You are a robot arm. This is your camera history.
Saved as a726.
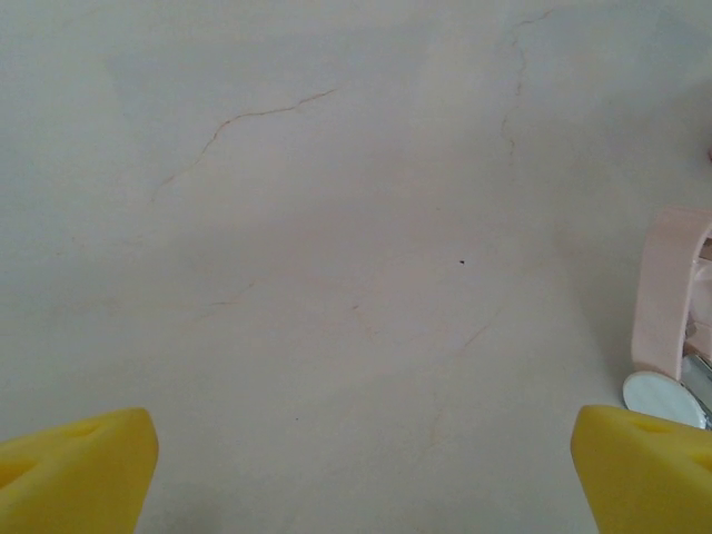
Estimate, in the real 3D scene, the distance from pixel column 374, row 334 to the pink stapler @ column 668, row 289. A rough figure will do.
4 in
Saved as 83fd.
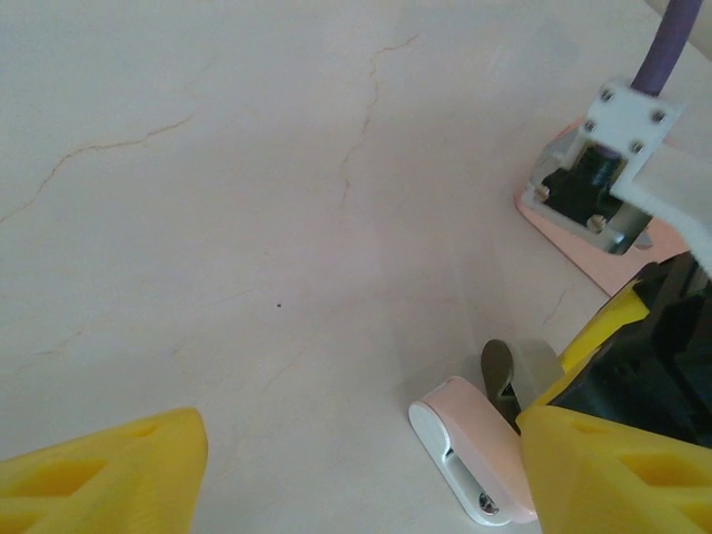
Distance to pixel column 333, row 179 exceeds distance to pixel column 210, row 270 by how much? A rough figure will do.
2 in
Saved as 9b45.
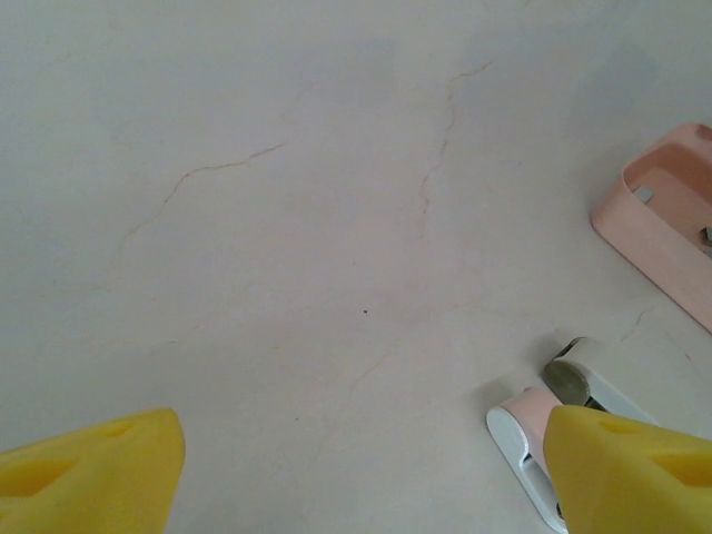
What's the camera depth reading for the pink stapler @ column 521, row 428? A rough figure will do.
8 in
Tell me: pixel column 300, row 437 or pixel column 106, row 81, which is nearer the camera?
pixel column 300, row 437
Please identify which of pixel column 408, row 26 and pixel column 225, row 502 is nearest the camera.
pixel column 225, row 502
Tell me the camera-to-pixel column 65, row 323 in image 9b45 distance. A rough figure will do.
8 in
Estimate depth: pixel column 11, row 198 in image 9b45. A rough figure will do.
10 in
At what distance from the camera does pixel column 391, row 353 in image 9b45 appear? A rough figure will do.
9 in
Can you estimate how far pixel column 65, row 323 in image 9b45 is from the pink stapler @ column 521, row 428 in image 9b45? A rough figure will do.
9 in
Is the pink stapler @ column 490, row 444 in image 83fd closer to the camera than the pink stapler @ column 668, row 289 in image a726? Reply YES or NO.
NO
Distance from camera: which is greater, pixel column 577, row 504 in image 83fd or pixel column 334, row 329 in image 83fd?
pixel column 334, row 329 in image 83fd
